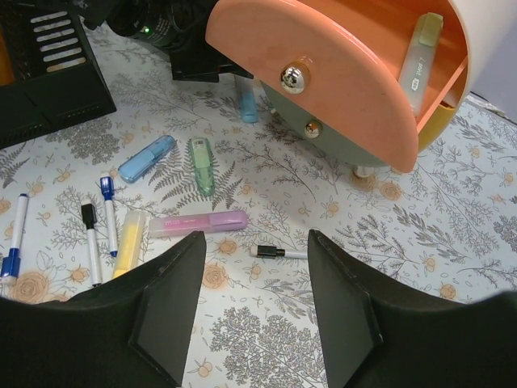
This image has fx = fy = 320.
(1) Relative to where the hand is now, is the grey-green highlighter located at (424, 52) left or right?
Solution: right
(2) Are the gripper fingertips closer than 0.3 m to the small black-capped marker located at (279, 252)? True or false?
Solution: True
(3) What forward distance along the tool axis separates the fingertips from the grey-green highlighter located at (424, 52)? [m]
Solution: 0.191
